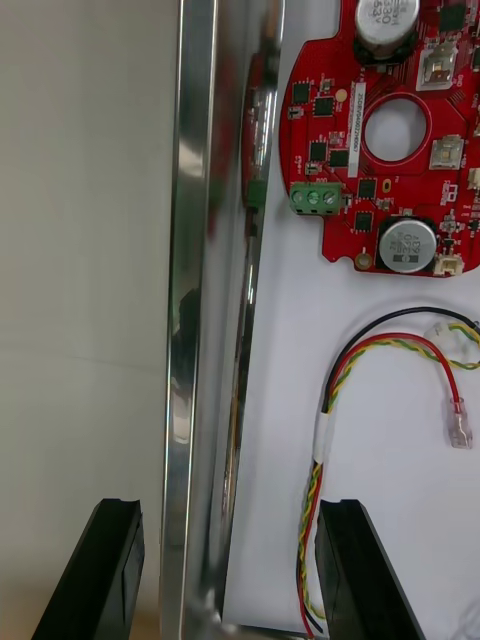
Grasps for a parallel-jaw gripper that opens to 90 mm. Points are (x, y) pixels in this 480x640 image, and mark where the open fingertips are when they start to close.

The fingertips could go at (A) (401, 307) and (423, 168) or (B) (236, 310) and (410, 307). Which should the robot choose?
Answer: A

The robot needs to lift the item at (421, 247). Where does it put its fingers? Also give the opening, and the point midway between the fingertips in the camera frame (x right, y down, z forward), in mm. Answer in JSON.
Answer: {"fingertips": [[343, 240], [468, 242]], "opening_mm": 38, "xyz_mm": [56, -25, 127]}

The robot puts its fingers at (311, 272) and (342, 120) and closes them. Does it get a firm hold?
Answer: Yes

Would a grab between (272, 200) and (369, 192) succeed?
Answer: Yes

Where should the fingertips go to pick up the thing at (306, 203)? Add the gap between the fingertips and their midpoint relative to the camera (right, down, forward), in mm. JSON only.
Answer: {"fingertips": [[309, 247], [323, 147]], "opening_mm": 33, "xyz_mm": [29, -41, 133]}

